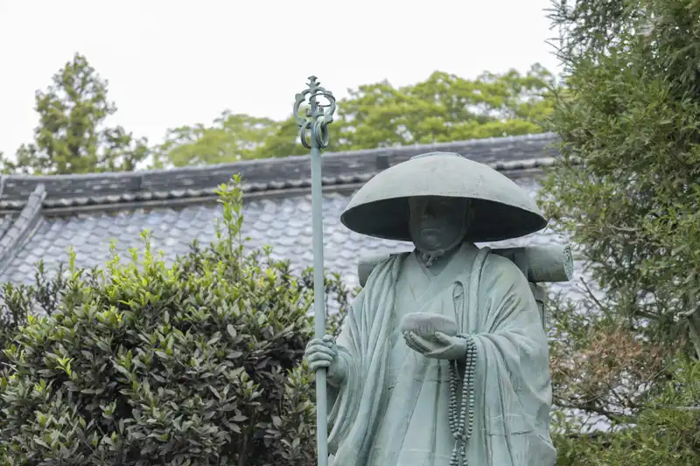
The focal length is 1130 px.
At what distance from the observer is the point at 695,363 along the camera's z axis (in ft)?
26.5

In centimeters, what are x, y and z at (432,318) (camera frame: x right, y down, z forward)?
(39, 40, 530)

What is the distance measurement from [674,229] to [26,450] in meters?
5.38

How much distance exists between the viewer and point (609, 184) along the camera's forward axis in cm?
907

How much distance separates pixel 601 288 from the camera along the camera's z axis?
990cm

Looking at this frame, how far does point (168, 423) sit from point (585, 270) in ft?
12.3

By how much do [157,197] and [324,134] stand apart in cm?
1013

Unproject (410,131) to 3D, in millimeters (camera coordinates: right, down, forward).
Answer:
(1229, -2052, 22797)

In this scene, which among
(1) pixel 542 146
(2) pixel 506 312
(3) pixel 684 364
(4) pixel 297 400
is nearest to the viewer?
(2) pixel 506 312

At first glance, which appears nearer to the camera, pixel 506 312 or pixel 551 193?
pixel 506 312

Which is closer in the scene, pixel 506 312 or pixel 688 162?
pixel 506 312

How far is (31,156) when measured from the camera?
23141 millimetres

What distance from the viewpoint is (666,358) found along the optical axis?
883 cm

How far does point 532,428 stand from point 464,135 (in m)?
16.8

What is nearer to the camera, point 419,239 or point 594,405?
point 419,239

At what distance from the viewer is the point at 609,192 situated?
9070 millimetres

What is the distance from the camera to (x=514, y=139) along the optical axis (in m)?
15.4

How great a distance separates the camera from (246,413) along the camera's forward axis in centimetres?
957

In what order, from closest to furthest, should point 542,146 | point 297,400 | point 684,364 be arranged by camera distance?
point 684,364, point 297,400, point 542,146

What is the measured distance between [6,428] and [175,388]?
1469mm

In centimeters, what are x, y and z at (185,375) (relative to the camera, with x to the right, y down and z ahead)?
(-132, 115, 910)

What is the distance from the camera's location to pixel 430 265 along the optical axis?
19.7ft

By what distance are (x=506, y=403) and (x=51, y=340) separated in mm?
5107
